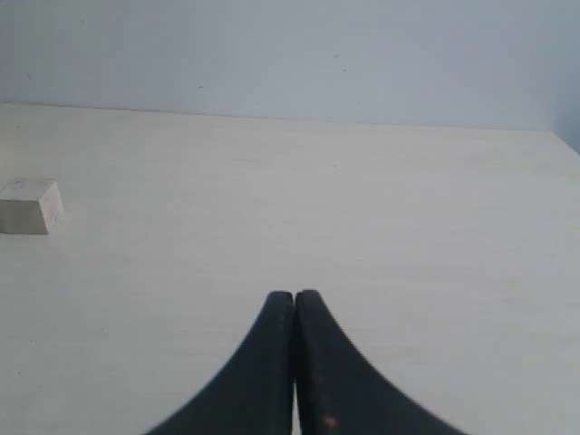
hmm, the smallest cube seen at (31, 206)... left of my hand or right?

left

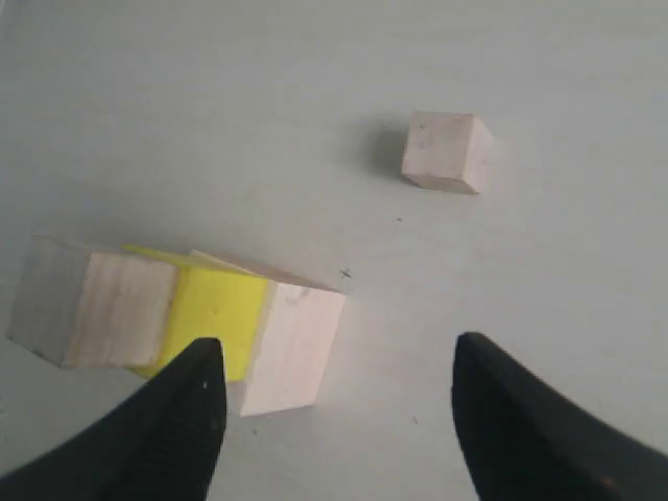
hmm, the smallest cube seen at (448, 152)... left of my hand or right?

right

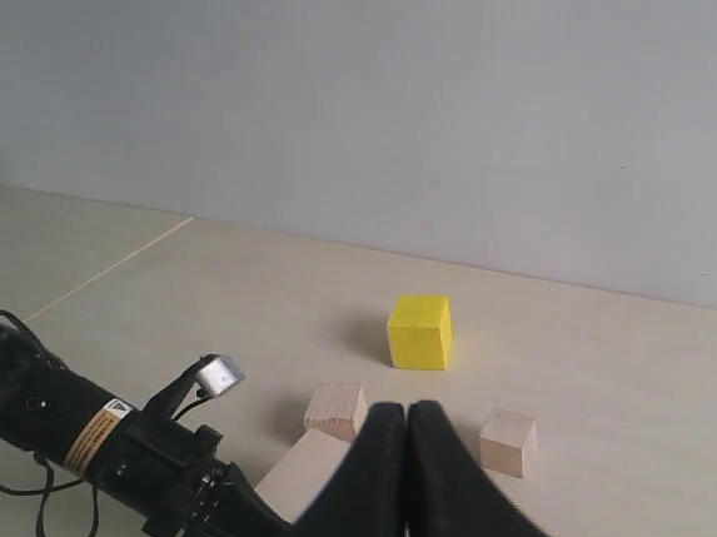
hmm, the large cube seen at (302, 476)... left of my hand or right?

left

